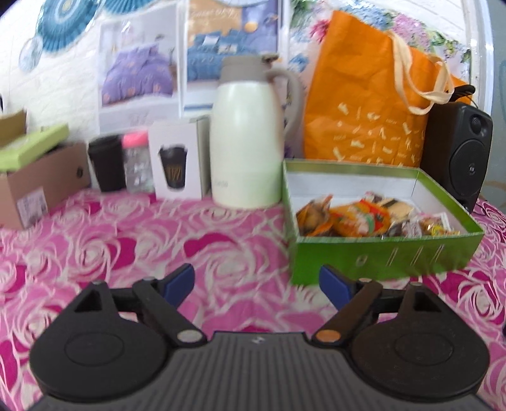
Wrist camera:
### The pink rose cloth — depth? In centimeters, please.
29.3

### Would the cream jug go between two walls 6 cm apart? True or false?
False.

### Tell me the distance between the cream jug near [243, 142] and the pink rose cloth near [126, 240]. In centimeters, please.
22.8

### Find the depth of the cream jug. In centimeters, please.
35.2

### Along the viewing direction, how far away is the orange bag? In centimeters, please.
36.4

